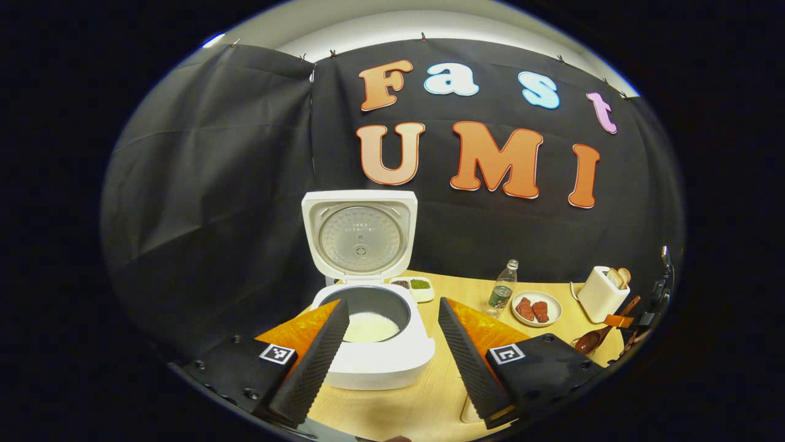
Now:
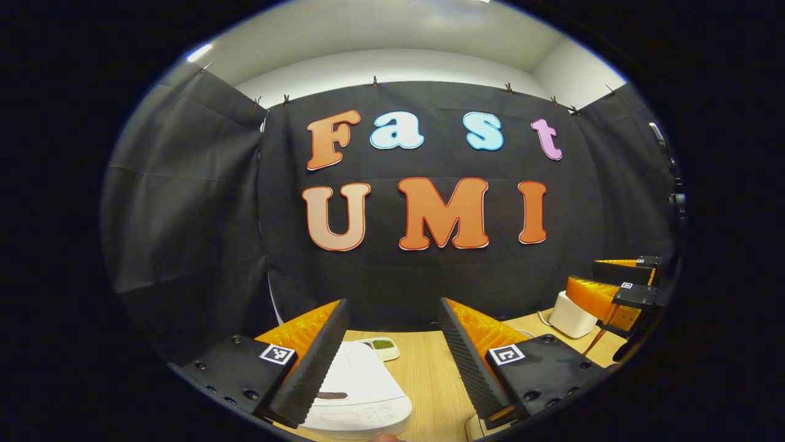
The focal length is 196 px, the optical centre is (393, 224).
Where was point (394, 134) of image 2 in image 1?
[448, 81]
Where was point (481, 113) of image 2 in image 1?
[536, 74]
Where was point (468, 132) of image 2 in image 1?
[524, 89]
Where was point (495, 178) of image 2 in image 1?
[551, 134]
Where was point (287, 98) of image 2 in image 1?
[333, 52]
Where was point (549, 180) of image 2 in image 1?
[603, 150]
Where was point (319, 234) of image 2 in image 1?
[372, 169]
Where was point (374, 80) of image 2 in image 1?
[422, 36]
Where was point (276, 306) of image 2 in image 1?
hidden
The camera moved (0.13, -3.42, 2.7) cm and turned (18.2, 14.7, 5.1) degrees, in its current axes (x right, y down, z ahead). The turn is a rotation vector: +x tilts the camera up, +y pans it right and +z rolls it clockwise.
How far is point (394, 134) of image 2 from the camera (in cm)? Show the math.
Same point in image 1: (448, 81)
Lens distortion: too large to triangulate
Estimated depth ≈ 81.7 cm
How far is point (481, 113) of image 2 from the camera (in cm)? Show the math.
Same point in image 1: (536, 74)
Lens distortion: too large to triangulate
Estimated depth ≈ 75.5 cm
